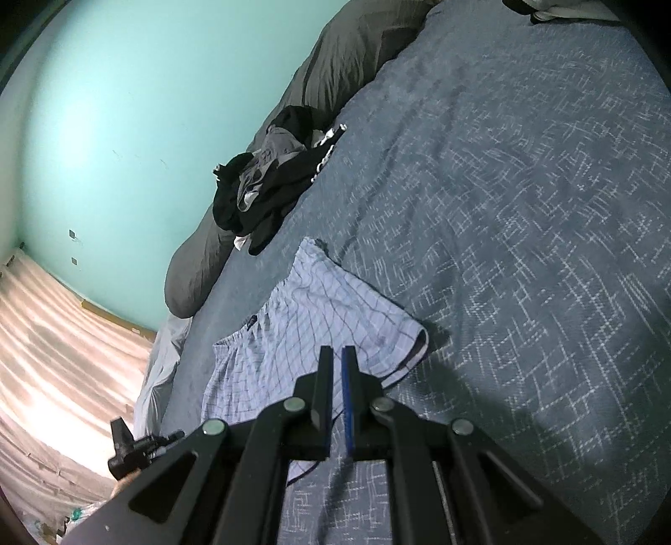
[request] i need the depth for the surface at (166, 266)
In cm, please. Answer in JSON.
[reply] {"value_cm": 138.3}
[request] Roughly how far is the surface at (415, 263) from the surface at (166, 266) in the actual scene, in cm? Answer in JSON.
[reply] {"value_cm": 165.0}
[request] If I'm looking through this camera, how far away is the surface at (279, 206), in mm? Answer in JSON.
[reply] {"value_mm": 583}
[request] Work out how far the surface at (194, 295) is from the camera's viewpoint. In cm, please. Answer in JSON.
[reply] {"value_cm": 110.2}
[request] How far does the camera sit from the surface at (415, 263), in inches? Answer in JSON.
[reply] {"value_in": 7.1}
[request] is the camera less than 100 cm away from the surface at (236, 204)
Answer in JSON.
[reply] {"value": true}
